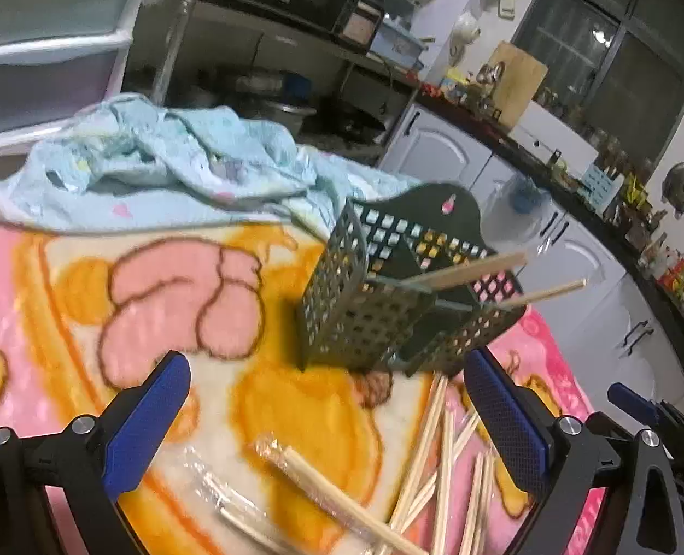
Prompt: Could you estimate how far the spot at pixel (247, 116) is from the camera? Measure in inches.
Response: 31.7 inches.

Prompt: whats closer to the camera the crumpled light blue cloth at (159, 173) or the pink cartoon blanket at (66, 310)
Response: The pink cartoon blanket.

Prompt: Find the distance between the dark green perforated utensil holder at (378, 294) and the camera. Measure in inches.
Response: 8.6 inches.

Prompt: At what distance from the camera does the spot at pixel (604, 209) appear? Measure in inches.
Response: 56.2 inches.

Prompt: Please determine whether the spot at pixel (485, 444) is closer to the camera than the spot at pixel (511, 254). Return a boolean.
Response: False

Prompt: what's the real distance the pink cartoon blanket at (66, 310) to the crumpled light blue cloth at (159, 173)
Measure in inches.
Response: 7.4 inches.

Prompt: Please report the distance between the lens and the spot at pixel (361, 338). Measure in inches.
Response: 10.0 inches.

